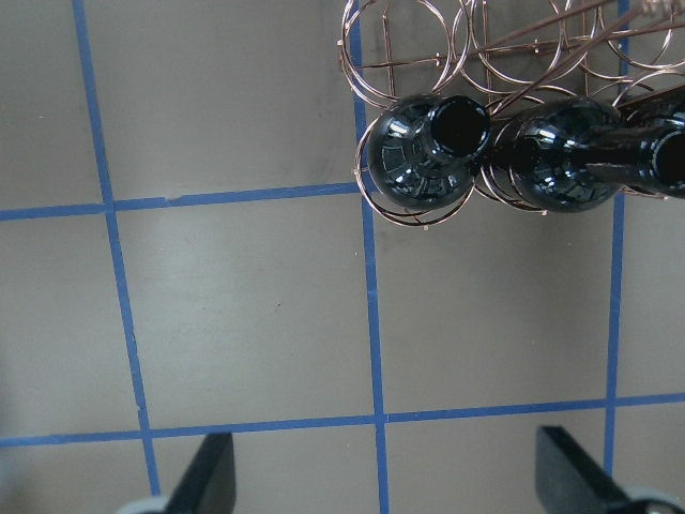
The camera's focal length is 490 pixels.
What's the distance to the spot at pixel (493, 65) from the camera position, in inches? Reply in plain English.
Close to 17.5 inches.
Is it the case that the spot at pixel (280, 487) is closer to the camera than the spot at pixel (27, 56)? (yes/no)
no
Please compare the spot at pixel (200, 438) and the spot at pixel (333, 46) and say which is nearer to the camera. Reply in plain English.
The spot at pixel (333, 46), it seems.
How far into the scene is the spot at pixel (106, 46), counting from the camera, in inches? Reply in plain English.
About 17.4 inches.
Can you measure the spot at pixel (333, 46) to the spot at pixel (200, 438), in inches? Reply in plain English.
I'd say 16.2 inches.
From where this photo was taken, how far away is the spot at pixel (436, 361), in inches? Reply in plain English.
The depth is 19.7 inches.
